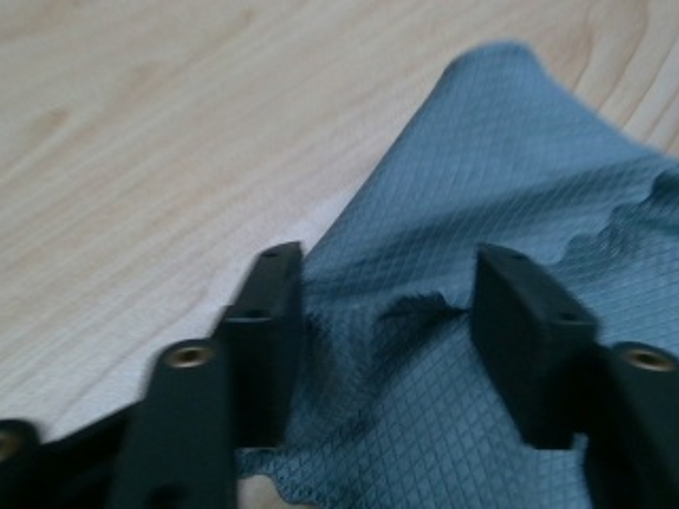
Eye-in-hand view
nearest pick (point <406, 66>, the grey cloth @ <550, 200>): the grey cloth @ <550, 200>
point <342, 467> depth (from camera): 9 cm
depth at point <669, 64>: 18 cm
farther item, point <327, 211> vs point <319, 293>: point <327, 211>
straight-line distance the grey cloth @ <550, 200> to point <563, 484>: 7 cm
